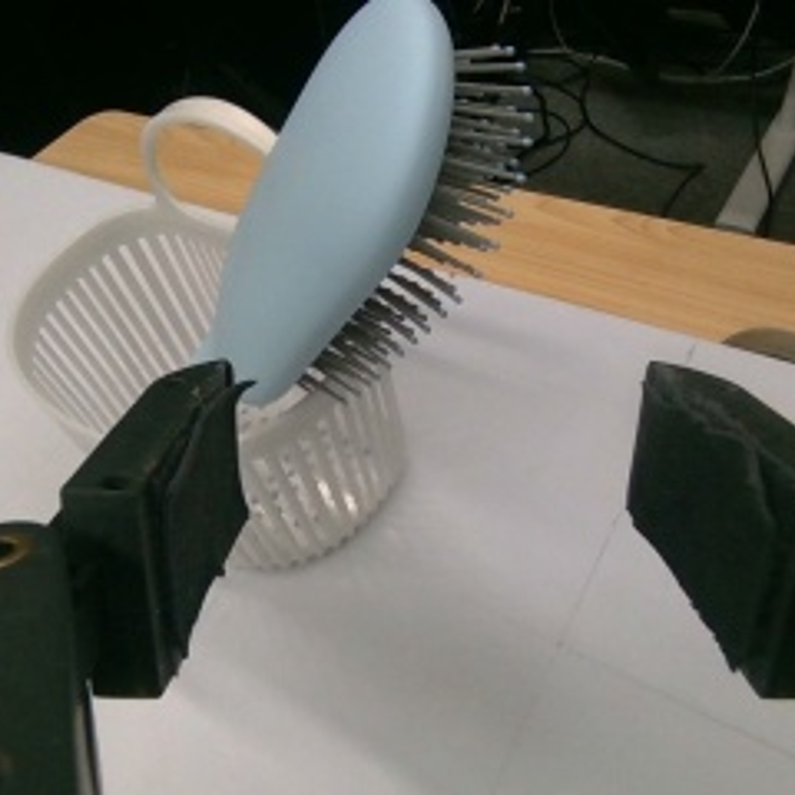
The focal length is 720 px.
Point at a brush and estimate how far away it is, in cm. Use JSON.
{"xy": [389, 173], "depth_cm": 13.9}
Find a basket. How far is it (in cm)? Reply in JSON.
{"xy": [114, 313], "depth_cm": 29.4}
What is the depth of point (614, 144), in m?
1.52
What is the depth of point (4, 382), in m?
0.37
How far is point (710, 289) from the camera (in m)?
0.35
